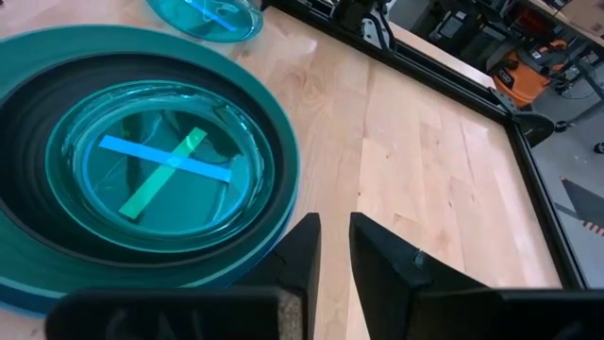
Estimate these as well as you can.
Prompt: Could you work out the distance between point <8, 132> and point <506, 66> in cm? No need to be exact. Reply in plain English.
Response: Straight line: 333 cm.

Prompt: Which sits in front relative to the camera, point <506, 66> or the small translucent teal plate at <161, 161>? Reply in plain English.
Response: The small translucent teal plate at <161, 161> is closer.

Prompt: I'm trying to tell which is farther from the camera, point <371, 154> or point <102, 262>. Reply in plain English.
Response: That would be point <371, 154>.

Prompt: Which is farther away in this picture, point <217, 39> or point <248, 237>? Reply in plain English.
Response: I think point <217, 39>.

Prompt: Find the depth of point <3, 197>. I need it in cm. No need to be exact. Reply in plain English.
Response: Roughly 17 cm.

